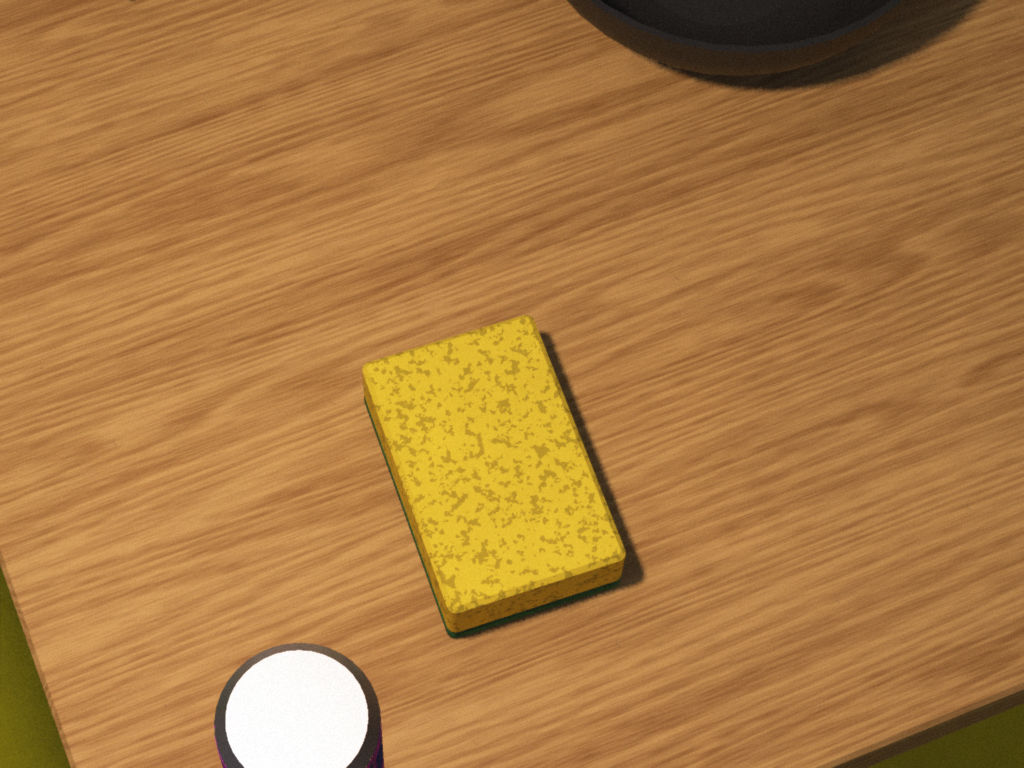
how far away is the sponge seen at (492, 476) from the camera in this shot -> about 90.6 centimetres
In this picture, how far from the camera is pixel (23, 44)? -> about 101.8 centimetres
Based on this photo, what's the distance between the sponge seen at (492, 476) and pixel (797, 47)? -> about 21.1 centimetres
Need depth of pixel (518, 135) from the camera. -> about 100.6 centimetres
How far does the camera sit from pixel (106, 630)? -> about 90.8 centimetres
